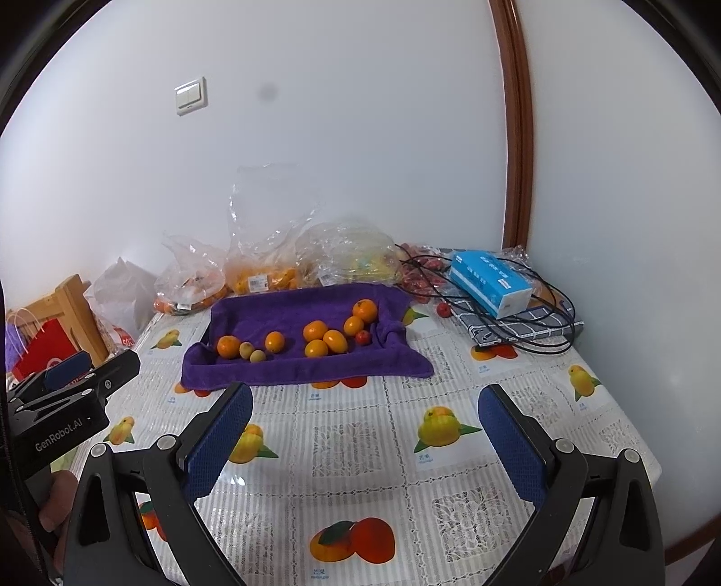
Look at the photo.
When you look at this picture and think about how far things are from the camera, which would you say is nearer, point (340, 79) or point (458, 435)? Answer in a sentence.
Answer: Comparing point (340, 79) and point (458, 435), the smaller distance from the camera belongs to point (458, 435).
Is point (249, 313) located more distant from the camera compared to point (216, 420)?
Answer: yes
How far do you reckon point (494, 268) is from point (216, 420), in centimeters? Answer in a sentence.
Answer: From point (494, 268) to point (216, 420) it is 50.6 centimetres.
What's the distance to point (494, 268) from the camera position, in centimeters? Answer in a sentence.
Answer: The camera sees point (494, 268) at a depth of 47.8 centimetres.
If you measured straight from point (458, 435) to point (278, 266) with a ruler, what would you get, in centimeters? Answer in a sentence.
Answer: A straight line from point (458, 435) to point (278, 266) would be 48.6 centimetres long.
